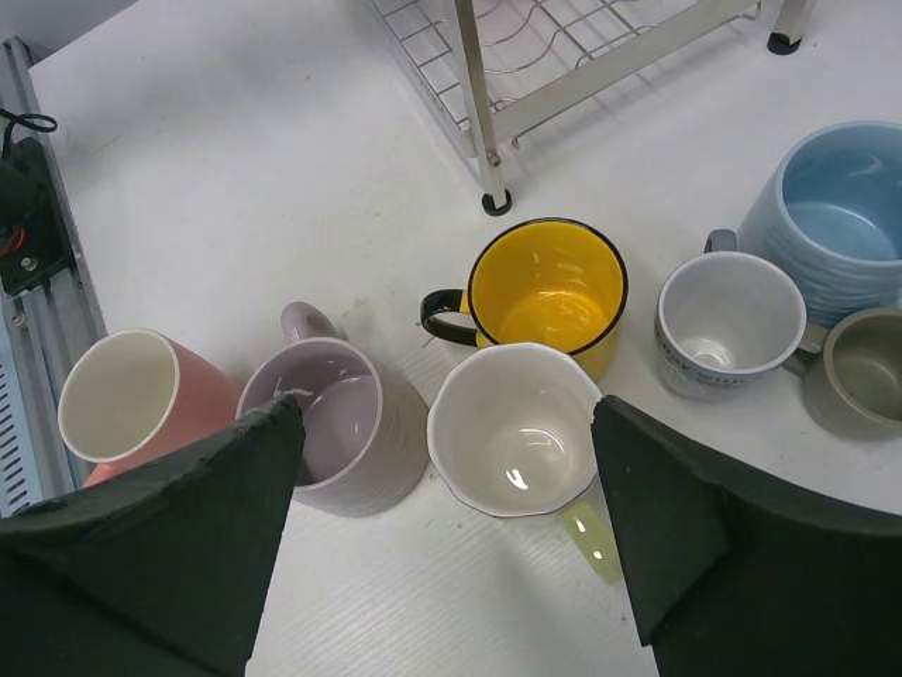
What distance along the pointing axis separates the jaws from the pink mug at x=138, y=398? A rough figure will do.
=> Approximately 12 centimetres.
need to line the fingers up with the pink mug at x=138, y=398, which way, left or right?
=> Left.
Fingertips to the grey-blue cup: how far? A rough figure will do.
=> Approximately 33 centimetres.
